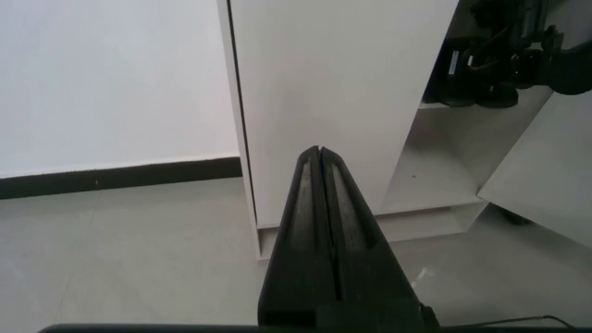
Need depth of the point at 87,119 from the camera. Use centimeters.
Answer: 54.8
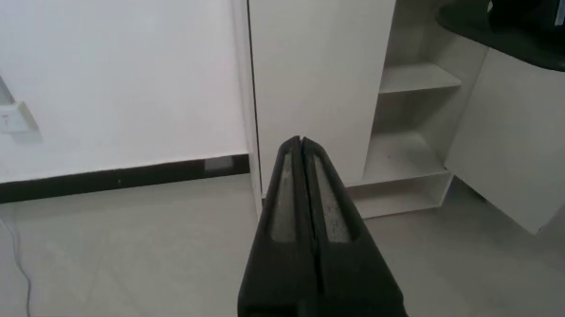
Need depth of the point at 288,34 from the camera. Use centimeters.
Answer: 44.1
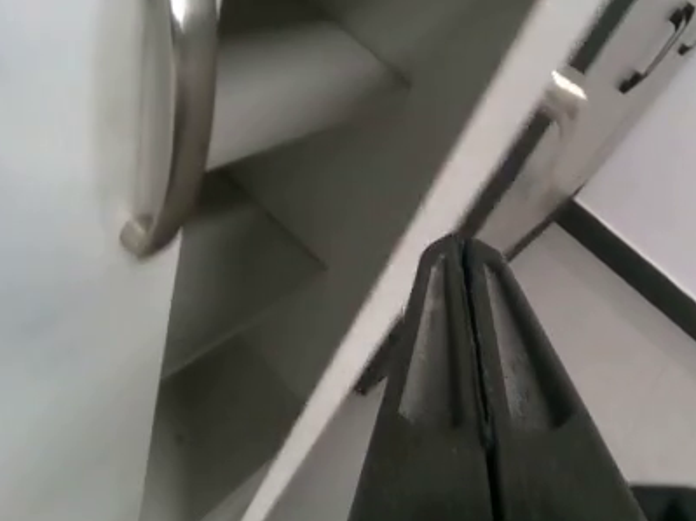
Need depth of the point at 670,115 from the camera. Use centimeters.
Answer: 95.4
